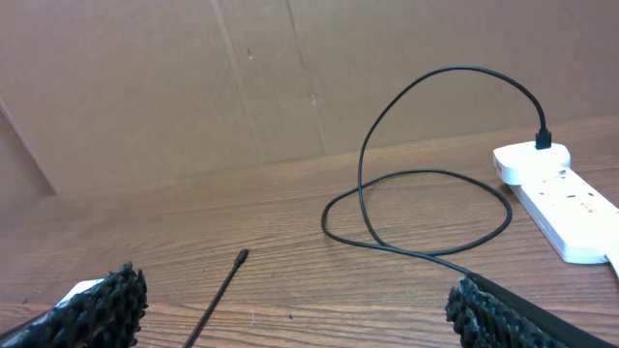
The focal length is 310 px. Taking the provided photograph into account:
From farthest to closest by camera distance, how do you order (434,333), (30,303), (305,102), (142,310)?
(305,102), (30,303), (434,333), (142,310)

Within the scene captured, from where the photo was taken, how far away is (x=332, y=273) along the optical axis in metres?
0.35

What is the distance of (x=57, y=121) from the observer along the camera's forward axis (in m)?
0.79

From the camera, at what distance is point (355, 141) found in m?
0.63

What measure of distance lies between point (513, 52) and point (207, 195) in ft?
1.96

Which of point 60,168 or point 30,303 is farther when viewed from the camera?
point 60,168

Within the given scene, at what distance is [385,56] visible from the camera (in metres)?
0.55

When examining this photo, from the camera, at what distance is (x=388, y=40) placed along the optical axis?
53.7 centimetres

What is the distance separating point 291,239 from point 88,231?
0.47 meters

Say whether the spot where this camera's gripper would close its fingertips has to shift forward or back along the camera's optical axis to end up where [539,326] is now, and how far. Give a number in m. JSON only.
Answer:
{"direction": "back", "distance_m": 0.030}

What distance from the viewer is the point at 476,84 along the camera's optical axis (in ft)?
1.75

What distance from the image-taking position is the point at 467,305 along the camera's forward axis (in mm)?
91

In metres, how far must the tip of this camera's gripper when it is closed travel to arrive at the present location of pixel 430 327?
0.22

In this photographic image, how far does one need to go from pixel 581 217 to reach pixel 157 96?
2.442 feet

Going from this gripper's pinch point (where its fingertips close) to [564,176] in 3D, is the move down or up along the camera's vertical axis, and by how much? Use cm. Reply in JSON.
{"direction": "up", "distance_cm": 3.1}

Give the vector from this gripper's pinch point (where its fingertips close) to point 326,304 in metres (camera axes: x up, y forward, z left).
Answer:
(-0.098, 0.220, -0.020)

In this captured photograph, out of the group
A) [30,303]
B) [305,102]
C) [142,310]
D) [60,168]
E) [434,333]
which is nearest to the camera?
[142,310]

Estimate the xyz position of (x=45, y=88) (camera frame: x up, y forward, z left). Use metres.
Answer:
(0.205, 0.758, 0.635)

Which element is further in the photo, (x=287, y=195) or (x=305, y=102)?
(x=305, y=102)

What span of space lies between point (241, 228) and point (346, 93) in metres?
0.31

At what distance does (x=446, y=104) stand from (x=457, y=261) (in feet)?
1.09

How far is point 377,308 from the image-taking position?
0.30 metres

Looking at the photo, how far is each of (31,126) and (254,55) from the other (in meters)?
0.67

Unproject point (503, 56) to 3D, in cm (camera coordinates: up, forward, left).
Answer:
(18.9, 50.7, -32.1)

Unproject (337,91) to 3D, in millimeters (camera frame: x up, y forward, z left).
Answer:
(154, 595, -58)

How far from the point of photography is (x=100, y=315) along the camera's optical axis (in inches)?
2.85

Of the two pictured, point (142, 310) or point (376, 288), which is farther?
point (376, 288)
